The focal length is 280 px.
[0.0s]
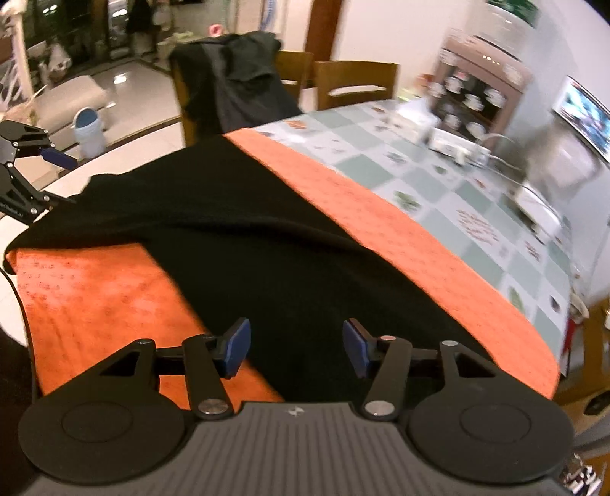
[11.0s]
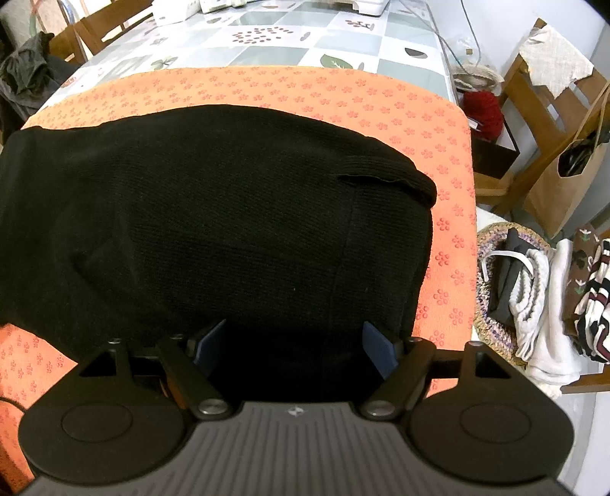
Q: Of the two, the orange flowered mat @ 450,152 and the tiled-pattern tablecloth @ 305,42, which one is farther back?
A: the tiled-pattern tablecloth
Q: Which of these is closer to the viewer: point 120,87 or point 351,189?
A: point 351,189
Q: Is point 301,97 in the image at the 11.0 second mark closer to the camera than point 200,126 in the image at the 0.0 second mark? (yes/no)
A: yes
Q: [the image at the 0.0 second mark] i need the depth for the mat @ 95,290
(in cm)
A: 29.4 centimeters
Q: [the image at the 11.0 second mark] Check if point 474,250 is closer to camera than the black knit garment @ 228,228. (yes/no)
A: no
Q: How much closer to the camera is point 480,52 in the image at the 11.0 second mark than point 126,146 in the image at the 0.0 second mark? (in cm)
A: 114.3 centimeters
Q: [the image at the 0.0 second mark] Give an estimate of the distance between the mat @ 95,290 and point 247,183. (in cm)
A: 28.1 centimeters
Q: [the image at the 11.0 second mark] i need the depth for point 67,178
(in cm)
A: 14.5 centimeters
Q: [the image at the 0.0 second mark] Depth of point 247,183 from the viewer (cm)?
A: 44.1 centimeters
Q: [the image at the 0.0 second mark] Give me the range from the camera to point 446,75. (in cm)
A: 62.5 centimeters
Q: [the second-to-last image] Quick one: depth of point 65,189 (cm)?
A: 141.4 centimeters
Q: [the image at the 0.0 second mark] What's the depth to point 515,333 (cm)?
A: 34.8 centimeters
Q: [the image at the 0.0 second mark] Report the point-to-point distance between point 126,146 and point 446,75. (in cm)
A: 210.6 centimeters
